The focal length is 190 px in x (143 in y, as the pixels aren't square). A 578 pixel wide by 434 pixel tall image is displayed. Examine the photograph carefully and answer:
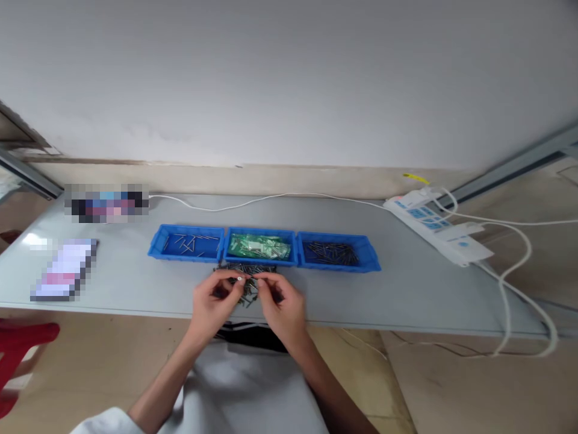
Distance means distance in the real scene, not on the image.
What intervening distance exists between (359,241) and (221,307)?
0.34 m

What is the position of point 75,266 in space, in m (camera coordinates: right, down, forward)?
(-0.459, 0.146, 0.298)

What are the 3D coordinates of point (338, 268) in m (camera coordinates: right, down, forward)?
(0.091, 0.134, 0.423)

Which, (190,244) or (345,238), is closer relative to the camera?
(190,244)

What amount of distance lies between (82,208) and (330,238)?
57.0cm

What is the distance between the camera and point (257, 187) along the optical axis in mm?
516

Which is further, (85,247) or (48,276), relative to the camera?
(85,247)

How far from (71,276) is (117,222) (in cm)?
17.9

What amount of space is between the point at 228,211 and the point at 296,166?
23.4cm

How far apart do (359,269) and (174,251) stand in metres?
0.39

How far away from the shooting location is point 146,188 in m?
0.40

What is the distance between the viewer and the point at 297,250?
39.9 cm

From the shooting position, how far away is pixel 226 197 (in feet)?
1.76

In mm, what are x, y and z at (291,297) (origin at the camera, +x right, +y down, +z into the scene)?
(2, 167, 311)

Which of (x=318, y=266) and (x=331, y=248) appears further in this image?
(x=331, y=248)

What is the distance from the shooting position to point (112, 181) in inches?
15.09

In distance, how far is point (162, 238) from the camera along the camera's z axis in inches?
14.34

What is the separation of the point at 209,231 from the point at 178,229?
7.2 centimetres

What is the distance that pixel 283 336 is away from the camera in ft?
0.98

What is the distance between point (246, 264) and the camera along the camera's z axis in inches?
15.57

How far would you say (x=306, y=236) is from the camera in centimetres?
44.6
